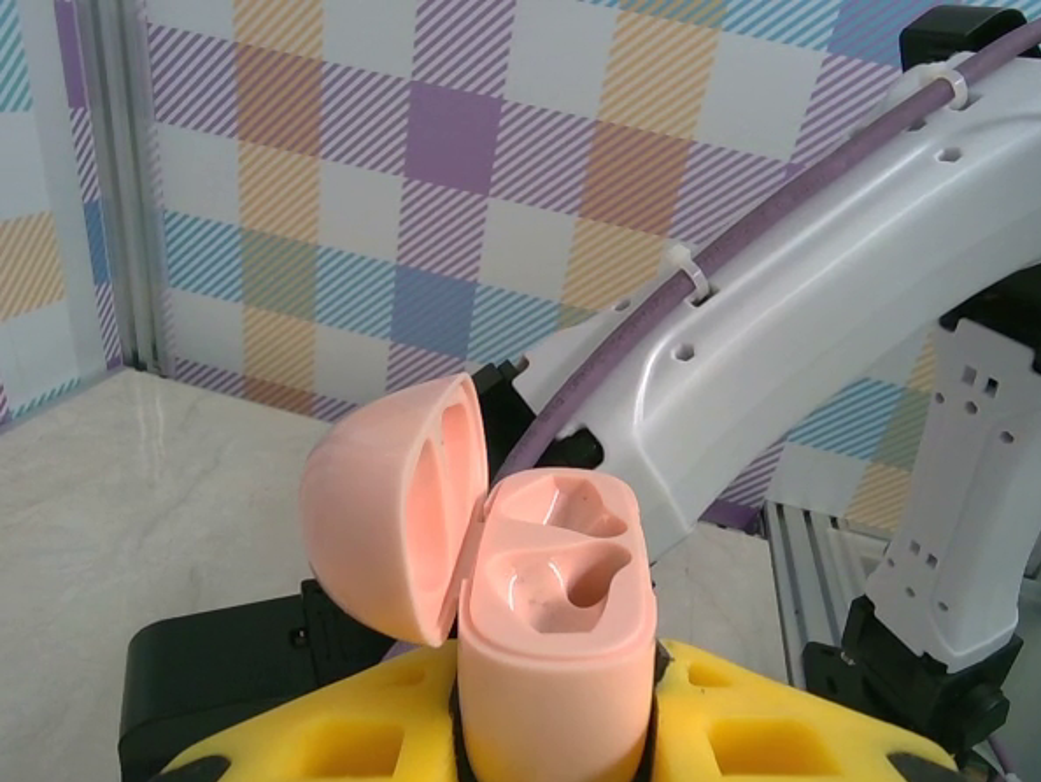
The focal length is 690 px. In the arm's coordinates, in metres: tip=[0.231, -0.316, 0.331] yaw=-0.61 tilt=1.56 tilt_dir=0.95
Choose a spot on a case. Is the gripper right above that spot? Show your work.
Case: at (552, 674)
Where the gripper would land: (556, 683)
Error right in the image ≈ -0.005 m
Error up in the image ≈ -0.022 m
Image right, in the arm's axes = (cos(yaw), sin(yaw)) = (cos(-0.61), sin(-0.61)) = (0.820, -0.573)
Image up, in the arm's axes = (-sin(yaw), cos(yaw)) = (0.573, 0.820)
Move = error right · image right + error up · image up = -0.005 · (0.820, -0.573) + (-0.022) · (0.573, 0.820) = (-0.017, -0.015) m
Target = tip + move = (0.231, -0.316) + (-0.017, -0.015) = (0.214, -0.331) m
Distance to move = √((-0.017)² + (-0.015)²) = 0.023 m
Lined up (within 0.02 m)? 0.023 ≥ 0.02, so no
